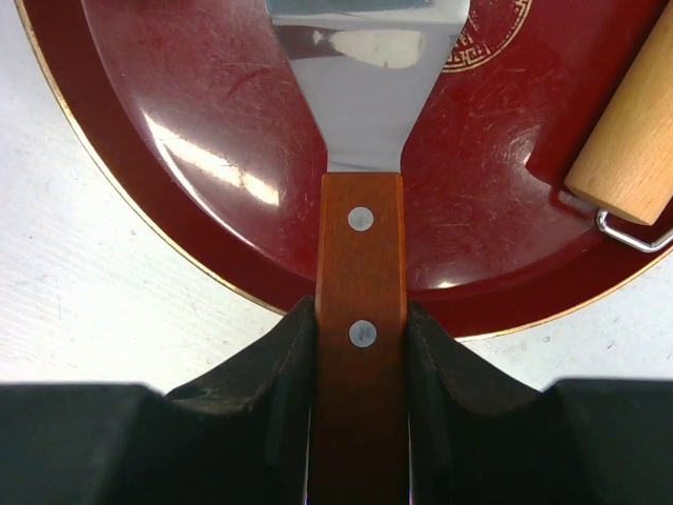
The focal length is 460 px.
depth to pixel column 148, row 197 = 187mm
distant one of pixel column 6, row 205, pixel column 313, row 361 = Pixel column 6, row 205
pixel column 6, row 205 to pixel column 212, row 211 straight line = 90mm
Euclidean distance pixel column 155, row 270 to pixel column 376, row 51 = 149mm
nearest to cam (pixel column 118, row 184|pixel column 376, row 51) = Pixel column 376, row 51
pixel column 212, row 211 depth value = 209mm
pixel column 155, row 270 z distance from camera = 222mm
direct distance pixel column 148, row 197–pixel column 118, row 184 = 12mm
